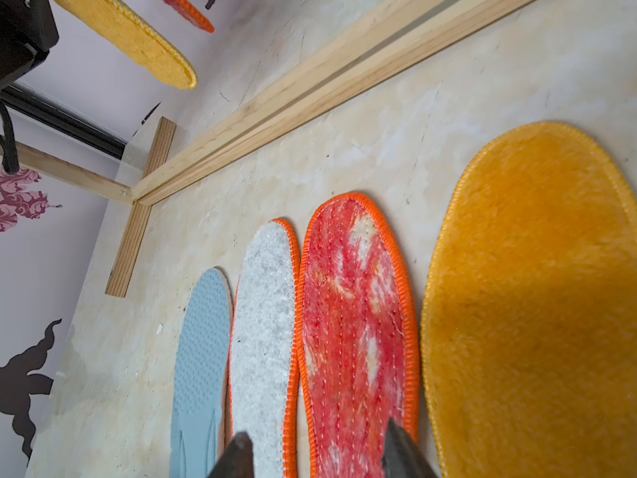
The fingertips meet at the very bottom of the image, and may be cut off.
The planar move that aligns the end effector with the felt insole @ 549,338 is 8.0 cm right and 1.1 cm up.
Along where the gripper points, the separation between its tips and the felt insole @ 549,338 is 3.1 cm.
